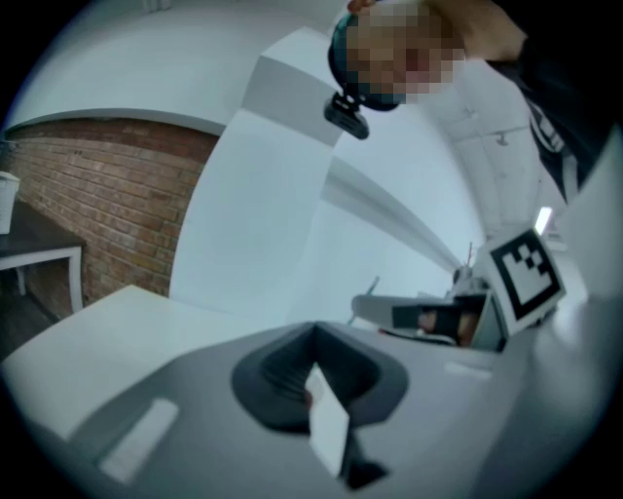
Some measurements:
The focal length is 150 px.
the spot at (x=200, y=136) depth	46.6 cm.
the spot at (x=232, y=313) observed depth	42.4 cm.
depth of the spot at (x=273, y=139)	43.3 cm.
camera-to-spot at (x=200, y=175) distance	49.5 cm.
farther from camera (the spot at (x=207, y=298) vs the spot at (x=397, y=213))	The spot at (x=397, y=213).
